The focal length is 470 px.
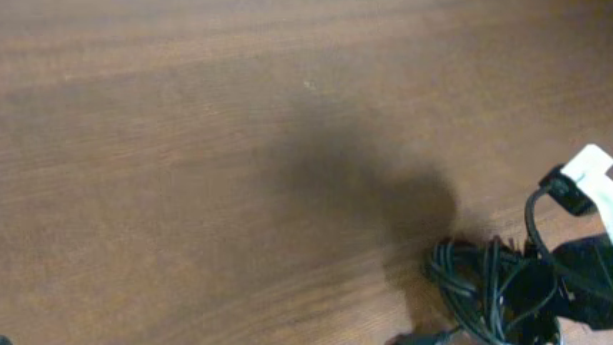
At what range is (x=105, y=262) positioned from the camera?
329 millimetres

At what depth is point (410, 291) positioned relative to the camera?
16.48 inches

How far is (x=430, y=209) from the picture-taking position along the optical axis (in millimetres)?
476

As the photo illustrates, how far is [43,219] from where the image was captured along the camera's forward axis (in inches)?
12.91

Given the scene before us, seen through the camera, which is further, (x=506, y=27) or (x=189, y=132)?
(x=506, y=27)

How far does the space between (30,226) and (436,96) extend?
1.486ft

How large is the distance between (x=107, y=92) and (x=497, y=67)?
494mm

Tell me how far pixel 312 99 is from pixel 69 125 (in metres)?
0.240

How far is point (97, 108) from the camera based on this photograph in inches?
15.54

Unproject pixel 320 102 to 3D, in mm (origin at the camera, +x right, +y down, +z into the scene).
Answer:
(13, -73, 497)

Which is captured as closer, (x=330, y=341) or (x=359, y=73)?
(x=330, y=341)

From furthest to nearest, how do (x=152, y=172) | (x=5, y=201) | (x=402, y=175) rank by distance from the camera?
(x=402, y=175) > (x=152, y=172) > (x=5, y=201)

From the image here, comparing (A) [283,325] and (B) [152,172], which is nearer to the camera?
(A) [283,325]

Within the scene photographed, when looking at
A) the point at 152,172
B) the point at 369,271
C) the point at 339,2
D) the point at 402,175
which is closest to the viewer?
the point at 152,172

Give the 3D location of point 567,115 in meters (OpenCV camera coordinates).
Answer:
(0.336, -0.073, 0.650)

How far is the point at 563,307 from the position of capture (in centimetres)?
38.6

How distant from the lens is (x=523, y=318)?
0.397 m

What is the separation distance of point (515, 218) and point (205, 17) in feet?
1.285

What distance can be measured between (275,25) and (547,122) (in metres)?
0.363

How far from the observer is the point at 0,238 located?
0.309m

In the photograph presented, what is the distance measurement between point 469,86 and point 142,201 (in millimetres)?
428

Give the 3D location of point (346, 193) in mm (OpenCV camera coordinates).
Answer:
(37, 21, 448)

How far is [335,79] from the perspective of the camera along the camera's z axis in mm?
523
